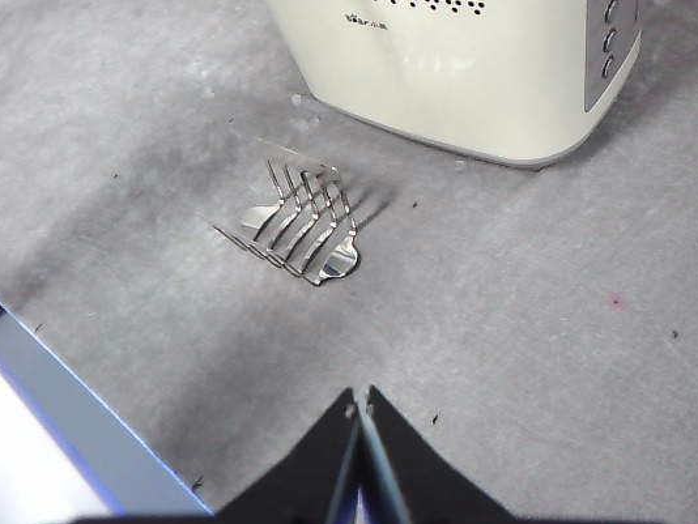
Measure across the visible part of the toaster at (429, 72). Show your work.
Actual span ≈ 23.6 cm
Edges: (302, 72), (629, 72)
Span in the image = 629 - 302 = 327 px
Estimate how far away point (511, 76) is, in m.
0.341
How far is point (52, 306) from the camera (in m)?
0.499
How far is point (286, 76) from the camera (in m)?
0.552
